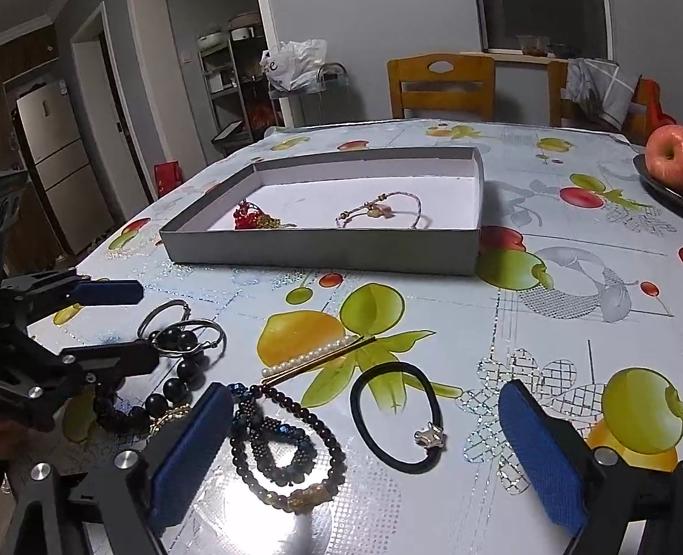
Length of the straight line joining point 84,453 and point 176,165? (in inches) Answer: 95.2
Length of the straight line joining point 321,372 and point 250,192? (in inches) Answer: 13.0
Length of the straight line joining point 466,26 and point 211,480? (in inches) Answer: 58.1
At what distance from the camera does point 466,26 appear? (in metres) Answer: 1.012
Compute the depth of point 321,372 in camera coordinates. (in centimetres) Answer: 18.6
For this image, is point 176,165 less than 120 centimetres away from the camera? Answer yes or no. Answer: No
